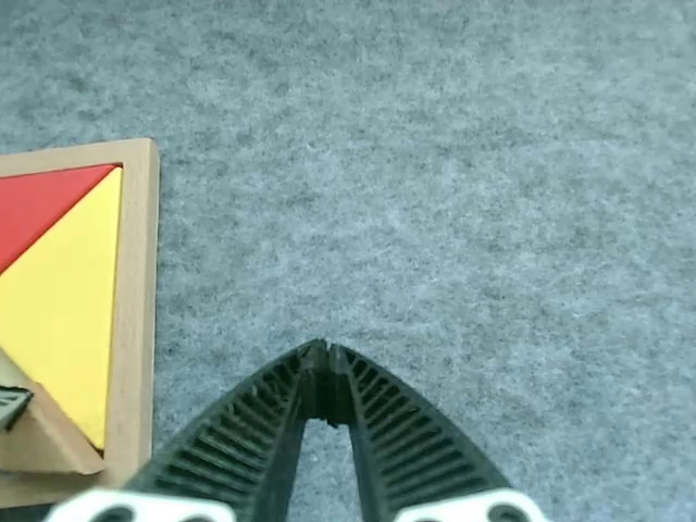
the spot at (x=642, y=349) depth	15.1 cm
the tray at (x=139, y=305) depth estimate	15.7 cm
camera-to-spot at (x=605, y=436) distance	14.3 cm
